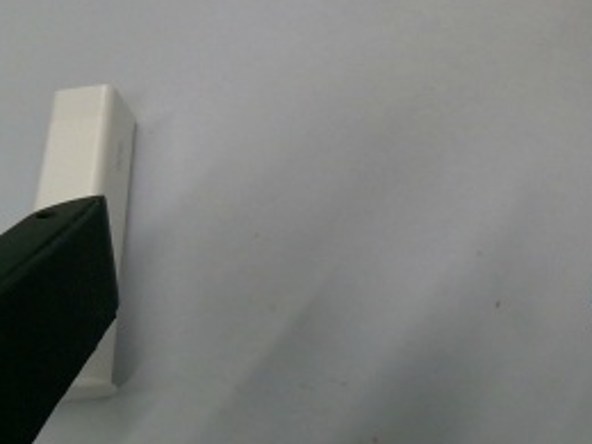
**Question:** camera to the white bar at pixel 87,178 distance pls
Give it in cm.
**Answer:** 14.2

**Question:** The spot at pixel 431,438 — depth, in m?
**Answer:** 0.125

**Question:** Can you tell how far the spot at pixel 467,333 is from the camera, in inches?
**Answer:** 5.3

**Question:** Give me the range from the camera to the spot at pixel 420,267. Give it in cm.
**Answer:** 14.2

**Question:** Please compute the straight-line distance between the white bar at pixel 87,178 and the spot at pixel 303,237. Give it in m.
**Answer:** 0.064

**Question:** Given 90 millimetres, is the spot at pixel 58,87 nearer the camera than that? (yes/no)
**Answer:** no

